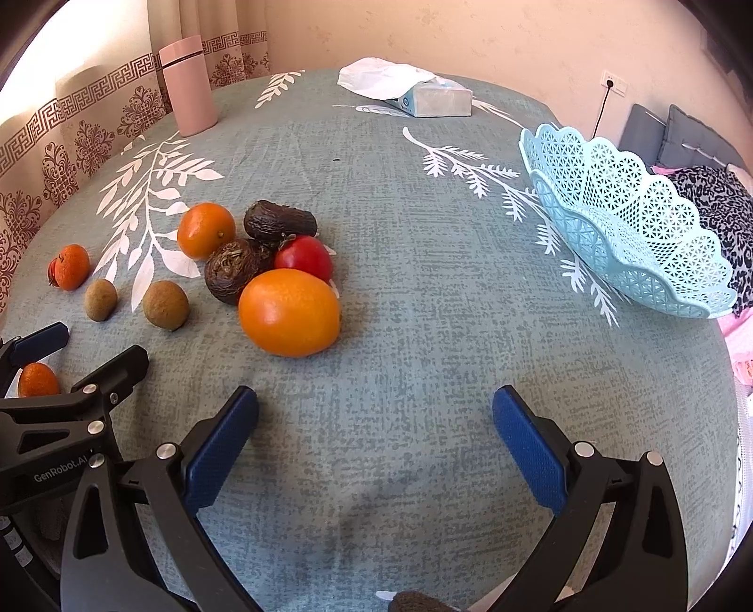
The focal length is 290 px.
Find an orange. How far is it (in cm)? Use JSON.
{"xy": [288, 311], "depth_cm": 10.6}
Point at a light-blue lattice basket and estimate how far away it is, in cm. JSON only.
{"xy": [573, 185], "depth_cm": 20.4}
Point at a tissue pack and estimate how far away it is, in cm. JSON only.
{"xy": [440, 96], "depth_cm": 27.9}
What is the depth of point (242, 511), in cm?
8.2
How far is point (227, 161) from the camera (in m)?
0.236
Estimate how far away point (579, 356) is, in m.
0.123
